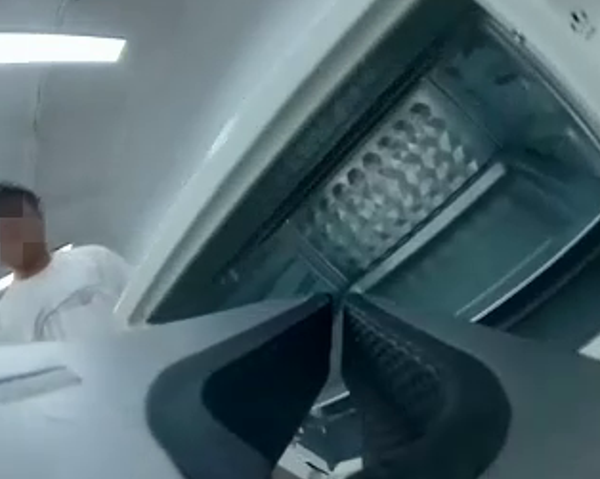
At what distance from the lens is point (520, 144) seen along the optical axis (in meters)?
0.24

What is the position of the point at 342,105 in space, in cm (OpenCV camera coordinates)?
(2.2, -7.0, 14.0)

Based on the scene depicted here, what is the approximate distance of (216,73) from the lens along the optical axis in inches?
106.36

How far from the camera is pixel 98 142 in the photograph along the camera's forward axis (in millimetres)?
3330

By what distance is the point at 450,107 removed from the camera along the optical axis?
29.4 cm

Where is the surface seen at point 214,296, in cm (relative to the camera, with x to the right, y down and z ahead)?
(-8.7, 6.0, 30.5)

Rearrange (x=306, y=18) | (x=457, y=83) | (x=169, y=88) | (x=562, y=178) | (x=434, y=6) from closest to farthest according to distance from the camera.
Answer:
1. (x=434, y=6)
2. (x=562, y=178)
3. (x=457, y=83)
4. (x=306, y=18)
5. (x=169, y=88)

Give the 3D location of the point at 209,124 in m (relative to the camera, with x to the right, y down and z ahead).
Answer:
(-1.049, -1.232, 3.019)

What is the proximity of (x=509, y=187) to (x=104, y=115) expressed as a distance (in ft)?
13.33

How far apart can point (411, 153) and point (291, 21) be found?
8.819 ft

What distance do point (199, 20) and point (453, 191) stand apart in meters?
3.35

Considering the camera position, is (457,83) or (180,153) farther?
(180,153)

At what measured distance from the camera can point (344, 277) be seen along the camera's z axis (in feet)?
1.48

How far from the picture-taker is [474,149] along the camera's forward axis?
0.31 m

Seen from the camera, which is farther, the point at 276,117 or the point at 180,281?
the point at 180,281

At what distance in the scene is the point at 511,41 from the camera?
3.38 inches

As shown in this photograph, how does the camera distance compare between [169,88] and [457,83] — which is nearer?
[457,83]

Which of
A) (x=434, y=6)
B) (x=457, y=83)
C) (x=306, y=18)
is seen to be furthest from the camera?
(x=306, y=18)

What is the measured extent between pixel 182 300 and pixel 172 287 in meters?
0.05

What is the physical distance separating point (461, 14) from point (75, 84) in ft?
11.88

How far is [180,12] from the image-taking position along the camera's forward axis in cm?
246.2

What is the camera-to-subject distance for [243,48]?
248.1cm

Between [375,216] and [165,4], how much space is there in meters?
3.34
